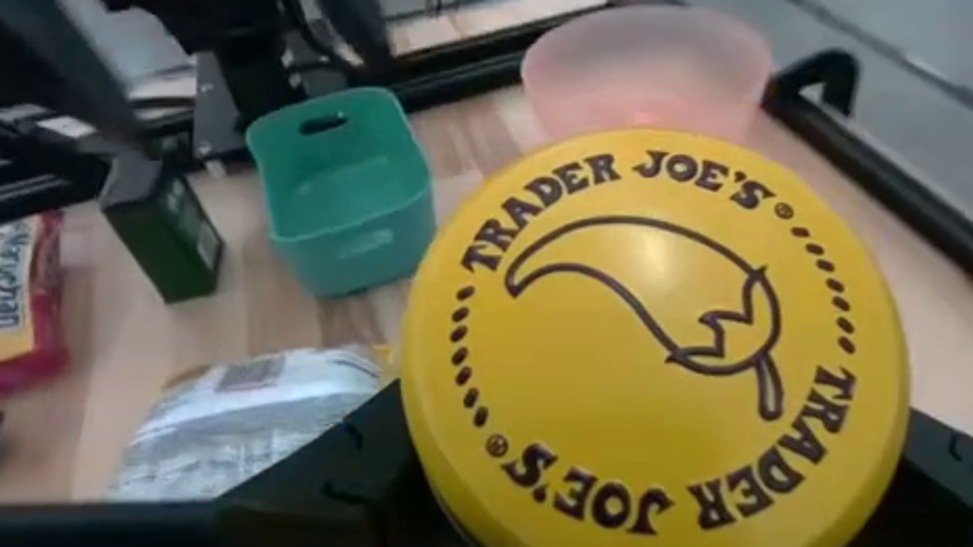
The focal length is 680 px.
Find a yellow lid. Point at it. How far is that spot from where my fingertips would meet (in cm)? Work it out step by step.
Where the fingertips would meet: at (632, 372), depth ~ 10.9 cm
Yellow lid: at (654, 355), depth ~ 5.9 cm
Ahead = object depth - fingertip depth = 5.9 - 10.9 = -5.0 cm
Right of the fingertips ~ -0.3 cm
Down from the fingertips ~ -1.0 cm
Distance = sqrt(ahead**2 + right**2 + down**2) = sqrt((-5.0)**2 + (-0.3)**2 + (-1.0)**2) = 5.1 cm
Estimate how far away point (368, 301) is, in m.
0.420
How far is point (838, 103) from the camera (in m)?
0.538
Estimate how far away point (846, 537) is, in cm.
5.7
